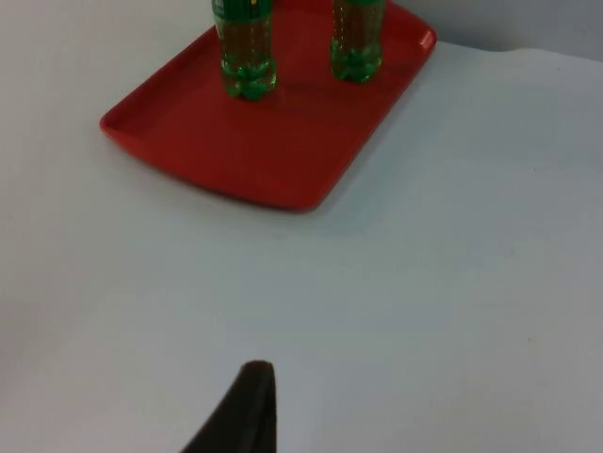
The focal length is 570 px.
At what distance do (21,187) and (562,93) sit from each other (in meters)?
0.582

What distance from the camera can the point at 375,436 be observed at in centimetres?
39.7

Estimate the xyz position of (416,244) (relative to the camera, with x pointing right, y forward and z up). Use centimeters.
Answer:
(10.3, 51.0, -0.2)

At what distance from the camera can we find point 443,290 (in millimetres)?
477

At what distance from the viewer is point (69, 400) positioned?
418mm

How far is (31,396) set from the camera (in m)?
0.421

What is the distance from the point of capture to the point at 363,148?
1.951 ft

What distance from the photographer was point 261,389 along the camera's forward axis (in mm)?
101

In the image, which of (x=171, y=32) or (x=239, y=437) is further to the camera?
(x=171, y=32)

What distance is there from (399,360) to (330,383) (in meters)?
0.057

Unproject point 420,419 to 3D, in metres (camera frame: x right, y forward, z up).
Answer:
(0.084, 0.405, -0.124)

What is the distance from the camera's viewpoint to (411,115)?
62.8 centimetres

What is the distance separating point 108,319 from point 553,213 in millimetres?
402

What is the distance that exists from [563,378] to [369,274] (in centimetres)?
16.5

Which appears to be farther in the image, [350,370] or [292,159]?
[292,159]

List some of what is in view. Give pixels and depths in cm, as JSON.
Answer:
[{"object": "tray", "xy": [273, 160], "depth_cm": 57.9}]

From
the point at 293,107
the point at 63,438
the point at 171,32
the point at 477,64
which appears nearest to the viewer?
the point at 63,438

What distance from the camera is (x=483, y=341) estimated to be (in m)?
0.445
